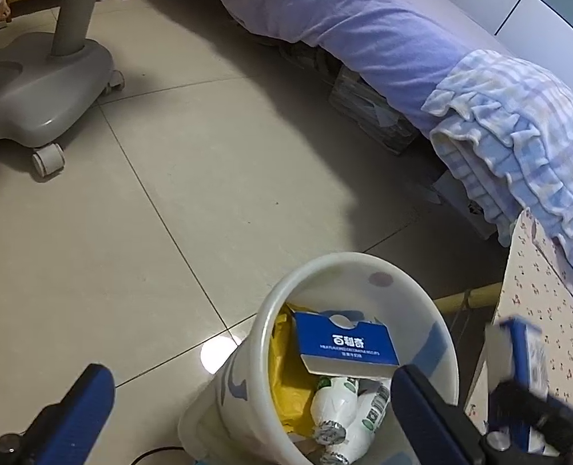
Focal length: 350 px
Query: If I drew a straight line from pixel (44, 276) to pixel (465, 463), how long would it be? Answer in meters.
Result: 0.571 meters.
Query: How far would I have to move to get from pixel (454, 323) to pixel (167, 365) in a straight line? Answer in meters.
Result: 0.588 meters.
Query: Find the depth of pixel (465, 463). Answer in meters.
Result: 0.063 meters.
